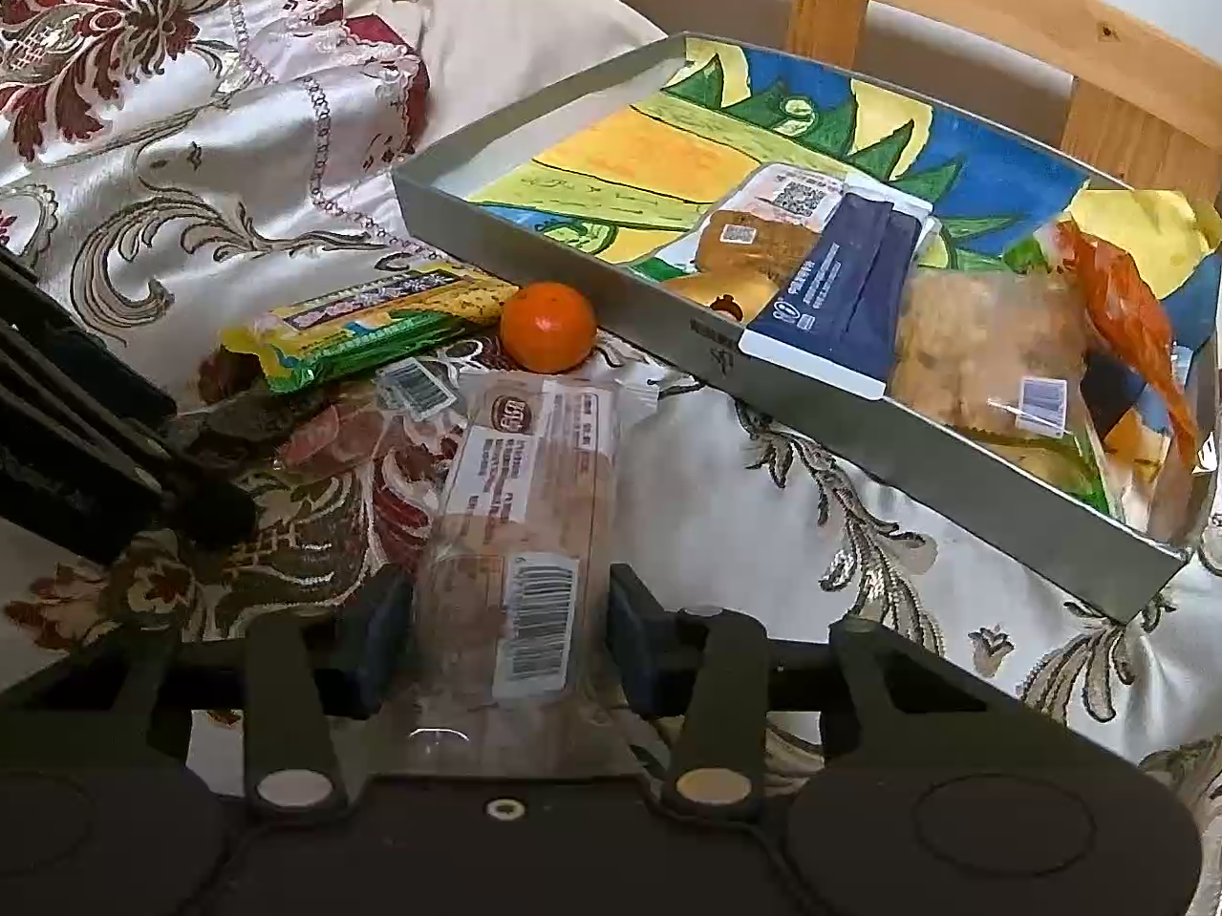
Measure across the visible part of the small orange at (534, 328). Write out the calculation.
Physical span ≈ 3.4 cm
Endpoints: (500, 328), (595, 328)
Span in the image = 595 - 500 = 95 px
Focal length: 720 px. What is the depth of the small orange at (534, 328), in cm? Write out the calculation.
Distance from the camera = focal length × physical span / span in the image = 720 × 3.4 / 95 = 25.8 cm
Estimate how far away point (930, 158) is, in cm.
33.2
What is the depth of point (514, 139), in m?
0.370
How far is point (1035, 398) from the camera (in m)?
0.169
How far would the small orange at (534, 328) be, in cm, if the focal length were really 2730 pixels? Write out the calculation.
Distance from the camera = focal length × physical span / span in the image = 2730 × 3.4 / 95 = 97.7 cm
